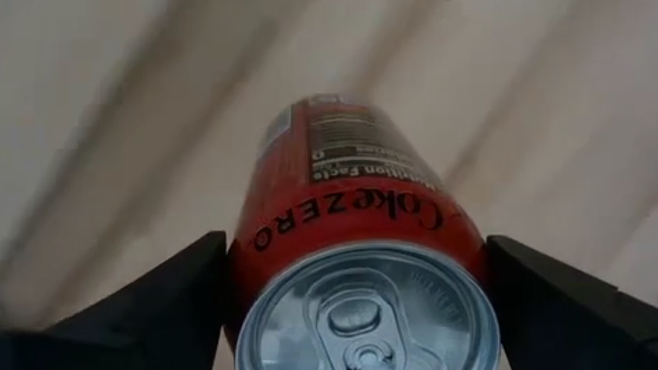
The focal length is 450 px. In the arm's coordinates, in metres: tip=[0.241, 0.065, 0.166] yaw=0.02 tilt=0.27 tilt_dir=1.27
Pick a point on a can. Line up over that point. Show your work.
Can: pixel (360, 328)
Spot straight below the gripper: (367, 259)
Error right in the image ≈ -0.005 m
Error up in the image ≈ -0.007 m
Image right, in the arm's axes = (cos(yaw), sin(yaw)) = (cos(0.02), sin(0.02)) = (1.000, 0.020)
Image up, in the arm's axes = (-sin(yaw), cos(yaw)) = (-0.020, 1.000)
Move = error right * image right + error up * image up = -0.005 * (1.000, 0.020) + (-0.007) * (-0.020, 1.000) = (-0.005, -0.007) m
Goal = tip + move = (0.241, 0.065) + (-0.005, -0.007) = (0.236, 0.058) m
Distance to move = sqrt((-0.005)^2 + (-0.007)^2) = 0.009 m
Lined up already (within 0.02 m)? 0.009 < 0.02, so yes
